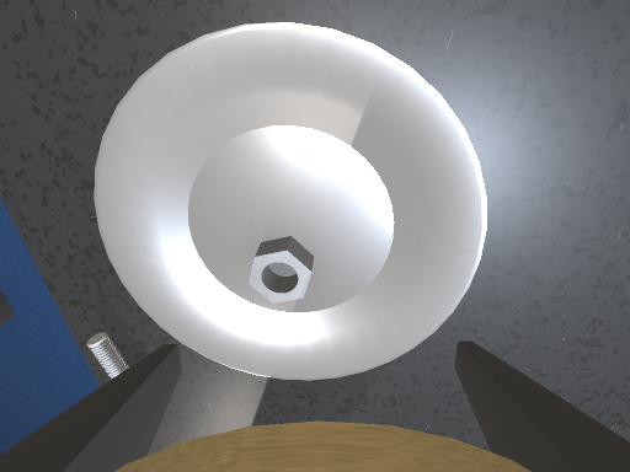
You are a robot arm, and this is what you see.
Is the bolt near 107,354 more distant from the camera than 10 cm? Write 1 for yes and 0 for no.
1
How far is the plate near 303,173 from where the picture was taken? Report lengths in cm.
Around 22.7 cm.
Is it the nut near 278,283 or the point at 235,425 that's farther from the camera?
The point at 235,425.
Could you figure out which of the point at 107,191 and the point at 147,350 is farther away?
The point at 147,350.
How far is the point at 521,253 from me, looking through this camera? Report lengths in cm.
Around 24.6 cm.
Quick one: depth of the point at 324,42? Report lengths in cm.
Around 17.7 cm.
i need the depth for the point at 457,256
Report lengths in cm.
Around 22.9 cm.
